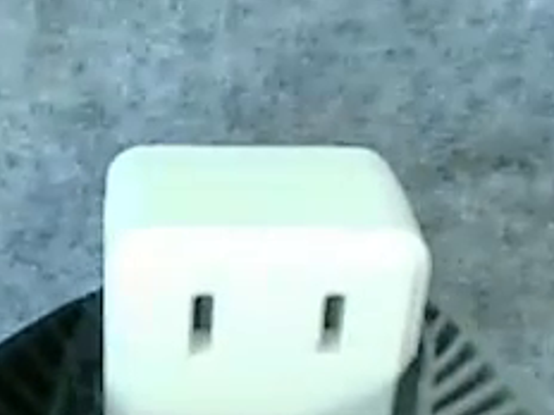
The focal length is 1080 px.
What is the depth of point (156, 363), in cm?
11.1
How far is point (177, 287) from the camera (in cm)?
10.7
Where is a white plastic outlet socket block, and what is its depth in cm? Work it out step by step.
Location: (268, 265)
Edges: (104, 379), (396, 384)
Size in the image = sqrt((396 - 104)**2 + (384 - 379)**2) = 292 px
Physical size ~ 3.0 cm
Depth = focal length * physical size / size in the image = 1080 * 3.0 / 292 = 11.1 cm
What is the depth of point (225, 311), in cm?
10.8
